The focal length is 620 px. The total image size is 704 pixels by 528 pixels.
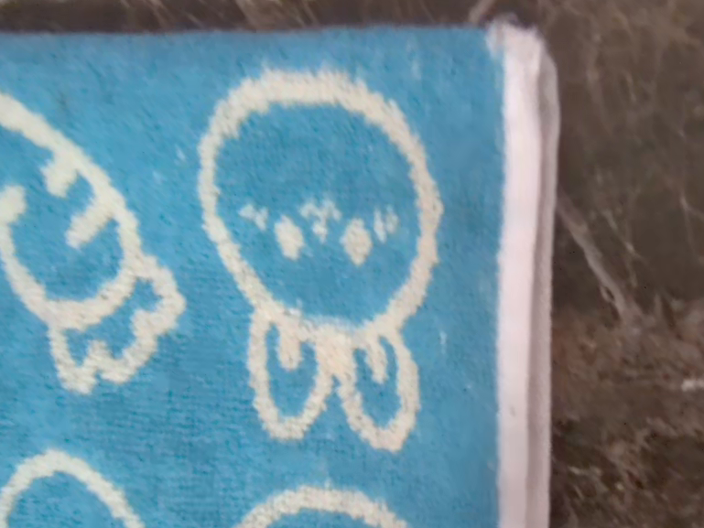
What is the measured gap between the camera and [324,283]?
0.129m

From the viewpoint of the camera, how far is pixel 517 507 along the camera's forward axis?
0.112 meters

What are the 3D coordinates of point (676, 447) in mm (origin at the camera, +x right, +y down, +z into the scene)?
(63, 33, 107)

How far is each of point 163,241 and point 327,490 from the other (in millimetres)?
58

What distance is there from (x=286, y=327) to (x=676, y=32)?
9.3cm

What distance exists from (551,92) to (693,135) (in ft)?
0.092

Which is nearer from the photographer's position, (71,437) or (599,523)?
(599,523)

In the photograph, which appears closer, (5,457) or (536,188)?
(536,188)

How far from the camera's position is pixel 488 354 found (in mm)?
114

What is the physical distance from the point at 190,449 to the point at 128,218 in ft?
0.151

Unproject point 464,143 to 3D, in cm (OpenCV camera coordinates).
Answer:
(2.1, -2.0, 11.5)

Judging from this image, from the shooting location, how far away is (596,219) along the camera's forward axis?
116 millimetres

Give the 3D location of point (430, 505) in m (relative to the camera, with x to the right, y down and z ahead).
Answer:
(0.015, 0.045, 0.119)

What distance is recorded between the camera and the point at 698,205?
4.23 inches

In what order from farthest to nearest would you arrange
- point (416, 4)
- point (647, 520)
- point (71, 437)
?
point (71, 437) → point (416, 4) → point (647, 520)

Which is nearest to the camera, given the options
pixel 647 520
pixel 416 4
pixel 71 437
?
pixel 647 520

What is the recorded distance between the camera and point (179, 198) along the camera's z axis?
0.463 ft

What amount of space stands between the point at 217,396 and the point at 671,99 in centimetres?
10.7

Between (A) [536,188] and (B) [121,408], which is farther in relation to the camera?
(B) [121,408]

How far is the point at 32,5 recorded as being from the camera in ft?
0.551

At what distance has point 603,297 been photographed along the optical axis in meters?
0.114

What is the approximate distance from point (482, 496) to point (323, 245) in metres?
0.055

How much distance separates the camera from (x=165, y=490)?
0.474 feet
